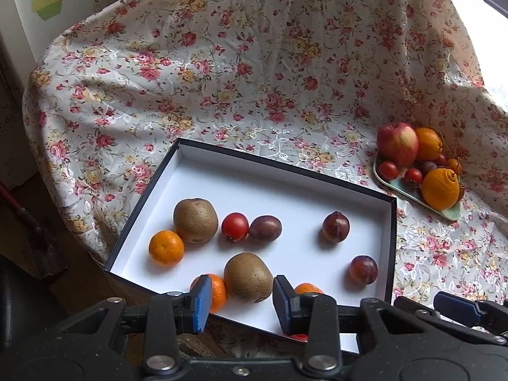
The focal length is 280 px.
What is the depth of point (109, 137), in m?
0.36
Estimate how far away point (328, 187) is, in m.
0.36
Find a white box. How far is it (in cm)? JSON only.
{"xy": [277, 183], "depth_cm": 38.4}
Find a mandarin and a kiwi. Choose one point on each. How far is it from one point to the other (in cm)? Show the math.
Mandarin: pixel (166, 247), depth: about 30.0 cm
Kiwi: pixel (248, 278), depth: about 27.7 cm
Offset in the image plane: about 9.6 cm
Depth offset = 30.0 - 27.7 = 2.3 cm
Straight-line distance = sqrt(offset in the image plane^2 + depth offset^2) = sqrt(9.6^2 + 2.3^2) = 9.9 cm
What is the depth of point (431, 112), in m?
0.39
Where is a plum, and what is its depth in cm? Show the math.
Pixel: (265, 228)
Edges: (249, 227), (282, 229)
Size in the image = sqrt((282 - 249)^2 + (229 - 227)^2) = 33 px
Physical size: about 3.9 cm
Depth = focal length * physical size / size in the image = 280 * 3.9 / 33 = 33.1 cm
